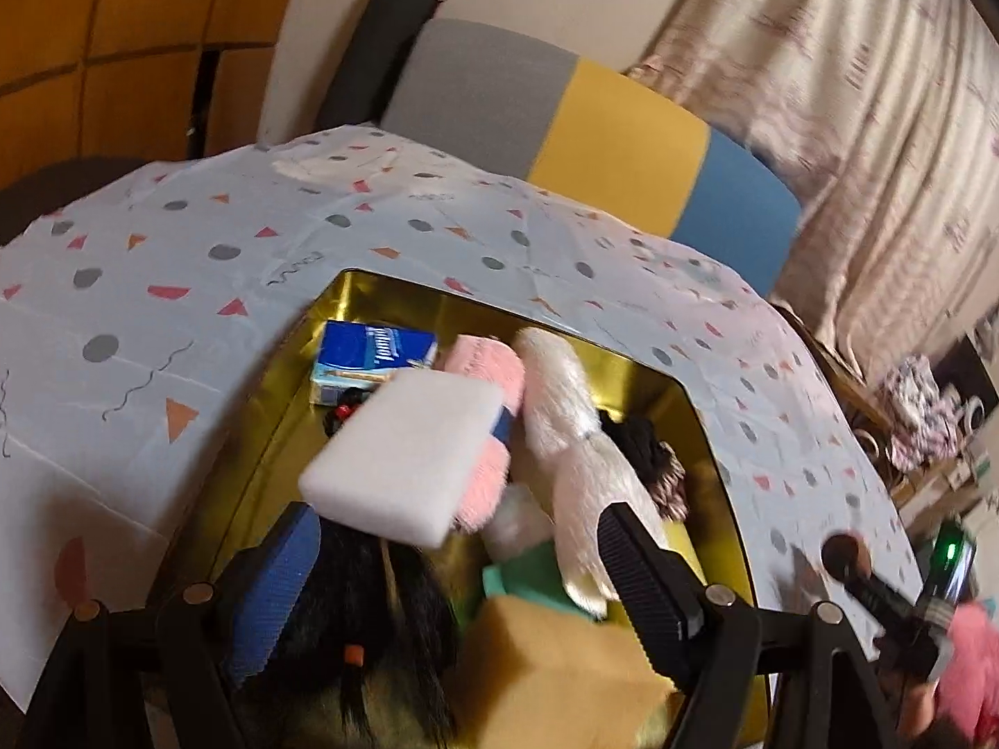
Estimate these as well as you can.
**Question:** If a reach ended at the white foam block near (395, 472) instead of the yellow sponge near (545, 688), which way must the arm go to fix it, left or right? Answer in JSON.
**Answer:** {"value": "right"}

**Question:** In a top-to-bottom list of what's in the photo, would the yellow sponge be placed ahead of the blue tissue pack? Answer in JSON.
**Answer:** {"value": "no"}

**Question:** Suppose the blue tissue pack and the white foam block near (395, 472) were shifted, keeping their distances from the camera, so it looked straight through both. Which would be in front, the white foam block near (395, 472) or the blue tissue pack? Answer in JSON.
**Answer:** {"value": "the white foam block"}

**Question:** Sliding a ruler held flat across the picture from its top edge downward, which of the white foam block near (395, 472) or the blue tissue pack does the ruler reach first? Answer in JSON.
**Answer:** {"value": "the blue tissue pack"}

**Question:** If a person looks straight into the lens, is the blue tissue pack on their left side relative to the yellow sponge? Answer in JSON.
**Answer:** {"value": "no"}

**Question:** By the rule that equal-sized things look smaller with distance, which of two equal-sized objects at these positions would seem largest, the white foam block near (395, 472) or the blue tissue pack? Answer in JSON.
**Answer:** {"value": "the white foam block"}

